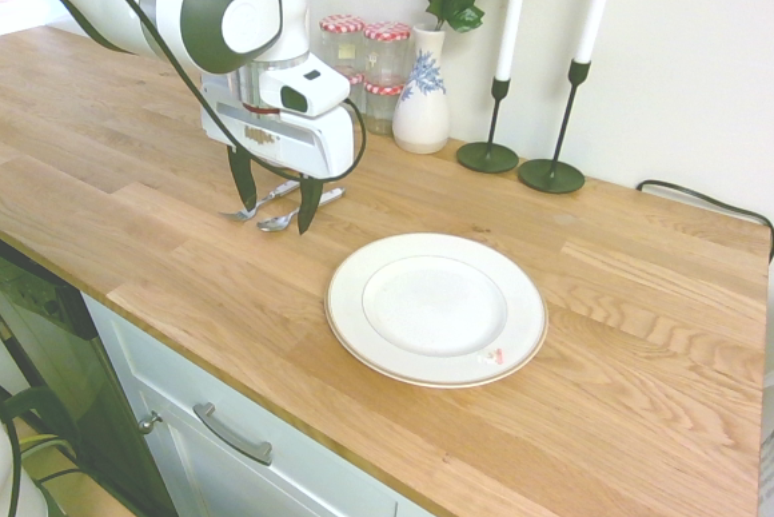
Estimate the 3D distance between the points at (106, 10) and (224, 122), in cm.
19.0
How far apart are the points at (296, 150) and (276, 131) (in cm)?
3.1
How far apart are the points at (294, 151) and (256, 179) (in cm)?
11.7
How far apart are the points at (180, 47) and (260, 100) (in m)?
0.121
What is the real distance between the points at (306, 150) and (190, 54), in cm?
17.1
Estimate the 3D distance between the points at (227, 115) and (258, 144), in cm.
5.0
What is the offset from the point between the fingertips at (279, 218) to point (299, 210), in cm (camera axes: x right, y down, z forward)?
3.0, -0.7, -4.7
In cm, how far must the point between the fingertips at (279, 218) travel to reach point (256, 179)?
5.8
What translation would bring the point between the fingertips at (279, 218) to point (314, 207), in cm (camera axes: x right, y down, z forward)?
4.8, -1.0, -4.1
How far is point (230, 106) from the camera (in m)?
0.599
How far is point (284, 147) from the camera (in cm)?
58.2
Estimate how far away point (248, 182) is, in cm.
66.5
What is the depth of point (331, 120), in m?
0.534
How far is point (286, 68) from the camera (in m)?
0.521
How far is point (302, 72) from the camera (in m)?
0.529
